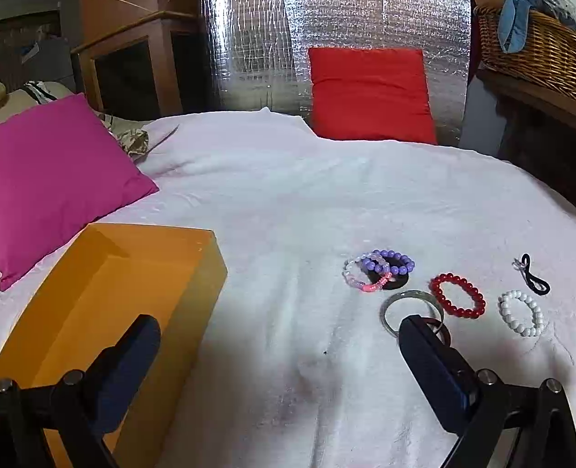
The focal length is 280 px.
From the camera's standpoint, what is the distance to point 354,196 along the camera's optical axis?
44.8 centimetres

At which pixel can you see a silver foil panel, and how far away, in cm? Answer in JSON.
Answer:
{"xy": [259, 37], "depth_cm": 85.1}

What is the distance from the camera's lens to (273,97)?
1.004 metres

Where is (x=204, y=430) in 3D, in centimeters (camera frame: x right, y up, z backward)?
(-6.5, -15.8, -17.8)

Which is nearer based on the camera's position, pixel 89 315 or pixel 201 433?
pixel 201 433

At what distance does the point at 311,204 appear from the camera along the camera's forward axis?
0.433m

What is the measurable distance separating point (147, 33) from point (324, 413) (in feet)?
3.506

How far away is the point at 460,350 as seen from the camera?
213 millimetres

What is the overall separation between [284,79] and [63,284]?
3.224ft

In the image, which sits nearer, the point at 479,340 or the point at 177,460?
the point at 177,460

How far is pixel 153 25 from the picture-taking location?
2.143 ft

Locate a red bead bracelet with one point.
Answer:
[457, 296]

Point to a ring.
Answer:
(530,274)

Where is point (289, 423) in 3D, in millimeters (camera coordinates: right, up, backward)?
(2, -148, -183)

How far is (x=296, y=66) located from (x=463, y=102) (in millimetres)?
664

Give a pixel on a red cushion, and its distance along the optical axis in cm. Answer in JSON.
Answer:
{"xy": [369, 96], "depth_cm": 78.3}

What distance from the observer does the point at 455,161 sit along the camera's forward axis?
58.5 cm

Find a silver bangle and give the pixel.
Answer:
(410, 307)

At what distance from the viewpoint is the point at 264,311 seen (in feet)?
0.908

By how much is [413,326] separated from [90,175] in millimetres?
571

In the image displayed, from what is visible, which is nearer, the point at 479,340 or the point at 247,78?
the point at 479,340

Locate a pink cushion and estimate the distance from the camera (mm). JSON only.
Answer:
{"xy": [49, 179], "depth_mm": 374}

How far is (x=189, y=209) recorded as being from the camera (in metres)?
0.454
